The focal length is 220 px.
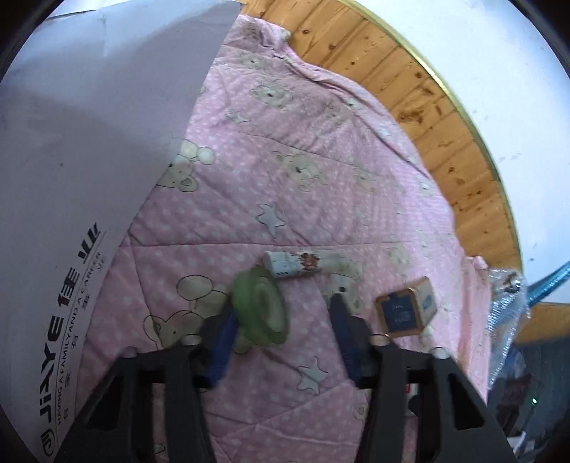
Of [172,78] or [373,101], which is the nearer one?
[172,78]

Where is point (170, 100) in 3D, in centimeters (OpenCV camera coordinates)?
(-5.1, -6.3, 7.3)

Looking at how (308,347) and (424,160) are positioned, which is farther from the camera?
(424,160)

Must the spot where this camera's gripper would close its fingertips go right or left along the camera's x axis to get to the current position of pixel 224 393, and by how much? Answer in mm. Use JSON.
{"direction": "left", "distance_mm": 34}

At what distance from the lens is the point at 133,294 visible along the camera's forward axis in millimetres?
97

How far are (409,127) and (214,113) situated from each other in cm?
43.1

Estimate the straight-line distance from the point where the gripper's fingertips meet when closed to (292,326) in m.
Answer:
0.03

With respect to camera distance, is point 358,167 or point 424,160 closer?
point 358,167

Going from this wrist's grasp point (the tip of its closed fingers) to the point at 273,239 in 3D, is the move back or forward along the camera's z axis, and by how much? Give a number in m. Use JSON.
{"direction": "forward", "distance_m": 0.033}

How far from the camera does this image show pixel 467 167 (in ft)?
1.27

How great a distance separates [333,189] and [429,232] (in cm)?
28.4

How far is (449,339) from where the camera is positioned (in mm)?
281

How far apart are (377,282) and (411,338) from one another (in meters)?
0.09

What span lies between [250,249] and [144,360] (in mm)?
101

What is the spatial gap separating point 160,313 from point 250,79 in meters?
0.30

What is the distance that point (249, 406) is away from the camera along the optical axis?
0.338ft

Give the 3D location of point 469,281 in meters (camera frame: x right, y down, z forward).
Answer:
(0.502, 0.108, 0.431)

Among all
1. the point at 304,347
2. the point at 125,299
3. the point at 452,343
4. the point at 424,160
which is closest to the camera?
the point at 125,299

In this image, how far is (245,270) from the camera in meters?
0.14

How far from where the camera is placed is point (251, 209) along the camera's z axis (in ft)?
0.54

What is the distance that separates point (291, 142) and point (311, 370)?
0.744 feet

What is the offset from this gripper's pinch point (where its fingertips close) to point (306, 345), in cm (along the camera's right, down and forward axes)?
(1.5, 3.9, 1.2)

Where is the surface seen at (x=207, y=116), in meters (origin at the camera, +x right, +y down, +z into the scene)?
(-0.076, -0.121, 0.179)

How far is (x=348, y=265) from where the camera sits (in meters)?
0.20

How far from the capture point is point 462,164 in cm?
38.8

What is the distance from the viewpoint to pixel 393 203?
32.3cm

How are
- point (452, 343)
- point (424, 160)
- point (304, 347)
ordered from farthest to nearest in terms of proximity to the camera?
point (424, 160) > point (452, 343) > point (304, 347)
